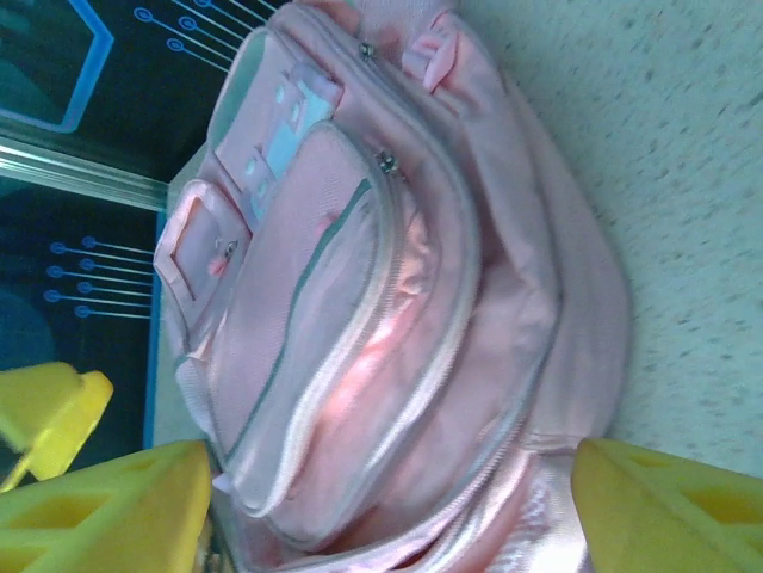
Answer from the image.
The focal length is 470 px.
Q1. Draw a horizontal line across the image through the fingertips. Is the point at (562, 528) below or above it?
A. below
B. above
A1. A

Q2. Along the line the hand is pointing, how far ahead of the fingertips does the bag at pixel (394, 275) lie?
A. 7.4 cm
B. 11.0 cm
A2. B

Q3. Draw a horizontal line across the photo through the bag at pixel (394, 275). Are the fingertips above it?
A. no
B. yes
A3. A

